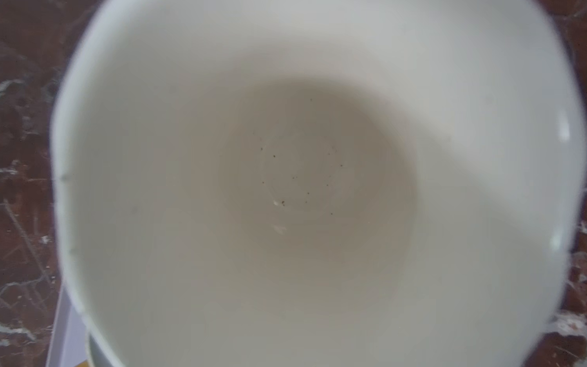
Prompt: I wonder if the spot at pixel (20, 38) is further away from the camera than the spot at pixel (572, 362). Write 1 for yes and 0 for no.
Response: 1

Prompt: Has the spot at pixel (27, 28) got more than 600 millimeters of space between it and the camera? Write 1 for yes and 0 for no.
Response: 0

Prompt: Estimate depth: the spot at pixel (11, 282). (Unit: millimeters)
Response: 349 millimeters

